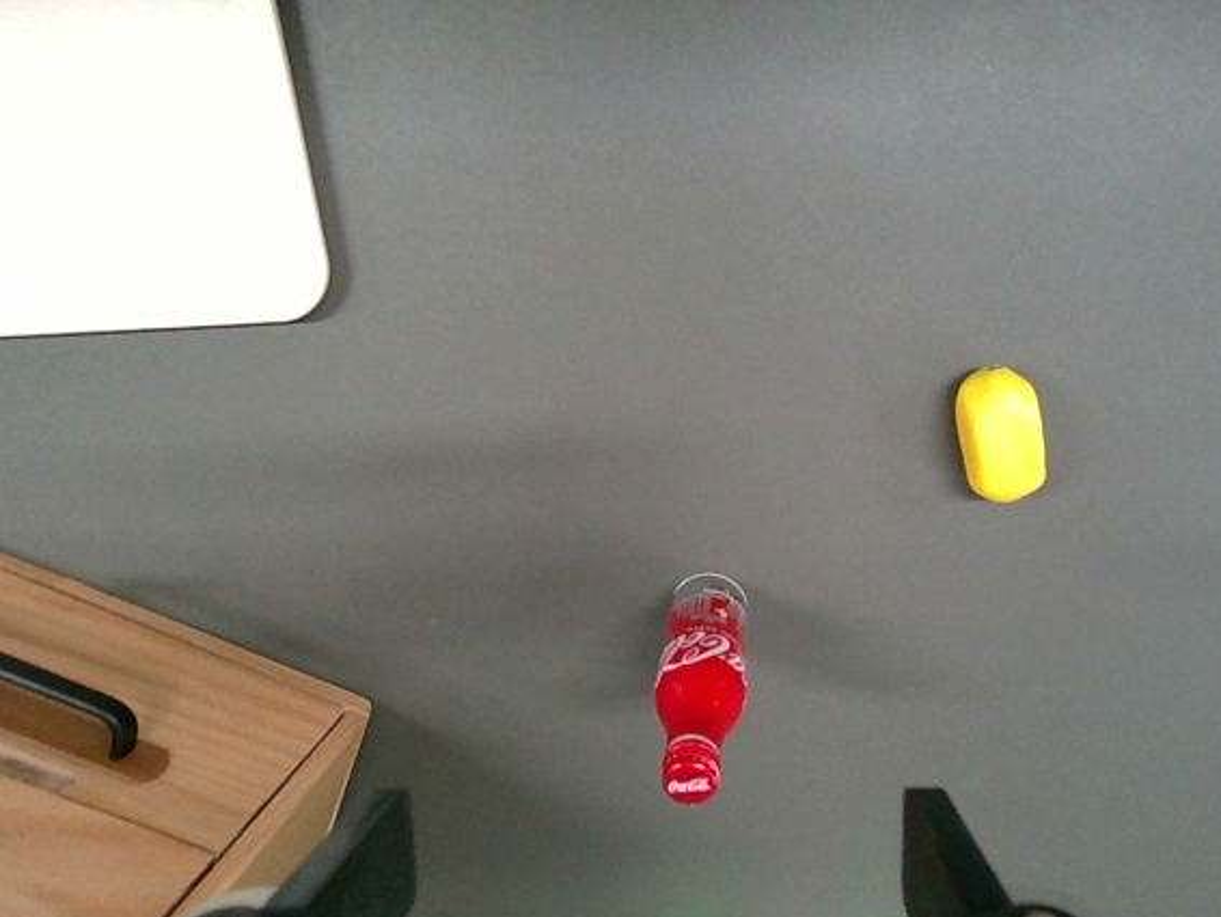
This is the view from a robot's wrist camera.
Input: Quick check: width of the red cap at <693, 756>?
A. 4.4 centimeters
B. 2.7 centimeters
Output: B. 2.7 centimeters
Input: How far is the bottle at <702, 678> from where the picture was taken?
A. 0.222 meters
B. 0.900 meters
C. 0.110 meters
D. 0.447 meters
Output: D. 0.447 meters
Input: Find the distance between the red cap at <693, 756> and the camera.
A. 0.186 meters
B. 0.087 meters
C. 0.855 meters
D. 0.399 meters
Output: D. 0.399 meters
